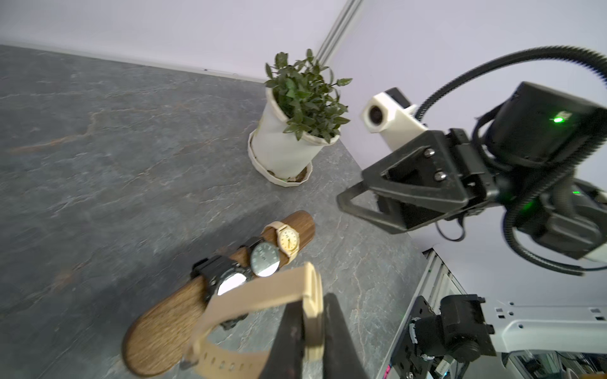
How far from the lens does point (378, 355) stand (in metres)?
0.380

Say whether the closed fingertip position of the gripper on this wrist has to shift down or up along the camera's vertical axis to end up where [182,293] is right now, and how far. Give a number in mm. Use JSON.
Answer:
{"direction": "down", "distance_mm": 45}

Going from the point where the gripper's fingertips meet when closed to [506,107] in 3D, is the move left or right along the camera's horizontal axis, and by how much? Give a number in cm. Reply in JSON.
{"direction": "right", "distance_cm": 16.7}

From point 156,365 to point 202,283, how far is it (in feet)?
0.213

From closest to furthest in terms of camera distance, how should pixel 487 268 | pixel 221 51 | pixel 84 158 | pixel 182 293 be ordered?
pixel 182 293
pixel 84 158
pixel 221 51
pixel 487 268

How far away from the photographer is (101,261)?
25.0 cm

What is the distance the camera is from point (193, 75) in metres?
0.516

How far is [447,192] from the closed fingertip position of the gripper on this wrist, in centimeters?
11.5

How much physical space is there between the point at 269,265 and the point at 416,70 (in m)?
0.656

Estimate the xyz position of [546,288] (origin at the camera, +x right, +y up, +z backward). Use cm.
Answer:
(62.8, -24.9, -55.6)

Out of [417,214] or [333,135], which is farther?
[333,135]

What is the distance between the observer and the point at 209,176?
0.390 meters

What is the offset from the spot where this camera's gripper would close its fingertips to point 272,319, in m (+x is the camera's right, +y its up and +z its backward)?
(-0.049, -0.135, -0.222)

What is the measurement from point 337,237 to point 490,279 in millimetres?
511

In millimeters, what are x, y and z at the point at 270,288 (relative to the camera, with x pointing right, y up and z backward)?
(-15, -40, -89)

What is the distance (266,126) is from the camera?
0.409m

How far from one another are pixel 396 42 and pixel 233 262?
2.386ft

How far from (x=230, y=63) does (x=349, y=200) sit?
0.601 m

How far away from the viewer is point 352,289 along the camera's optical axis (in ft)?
1.409

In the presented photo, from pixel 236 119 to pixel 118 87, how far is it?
217 mm

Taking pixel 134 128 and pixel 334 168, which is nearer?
pixel 134 128

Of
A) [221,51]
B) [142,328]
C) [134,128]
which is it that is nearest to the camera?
[142,328]

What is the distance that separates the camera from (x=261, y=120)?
1.402 ft

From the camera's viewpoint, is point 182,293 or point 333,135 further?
point 333,135

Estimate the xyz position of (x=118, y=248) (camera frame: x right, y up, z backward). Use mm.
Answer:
(-234, -71, -265)

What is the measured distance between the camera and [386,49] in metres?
0.663

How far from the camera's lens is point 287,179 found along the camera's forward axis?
1.593ft
